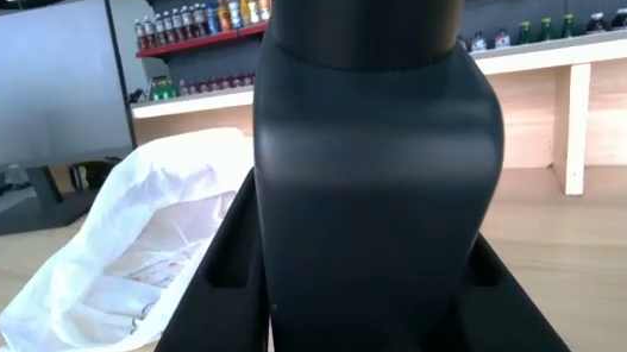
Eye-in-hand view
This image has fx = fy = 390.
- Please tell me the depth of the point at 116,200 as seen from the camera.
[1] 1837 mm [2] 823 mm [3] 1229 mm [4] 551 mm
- [4] 551 mm
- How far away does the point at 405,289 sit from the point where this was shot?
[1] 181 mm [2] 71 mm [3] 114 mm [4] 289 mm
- [2] 71 mm
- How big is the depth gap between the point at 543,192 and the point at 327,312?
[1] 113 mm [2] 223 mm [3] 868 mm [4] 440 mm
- [4] 440 mm
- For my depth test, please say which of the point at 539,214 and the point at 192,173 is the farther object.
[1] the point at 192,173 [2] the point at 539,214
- [1] the point at 192,173
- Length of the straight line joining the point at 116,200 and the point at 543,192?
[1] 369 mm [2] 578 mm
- [2] 578 mm
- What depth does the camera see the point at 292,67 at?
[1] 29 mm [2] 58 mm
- [2] 58 mm
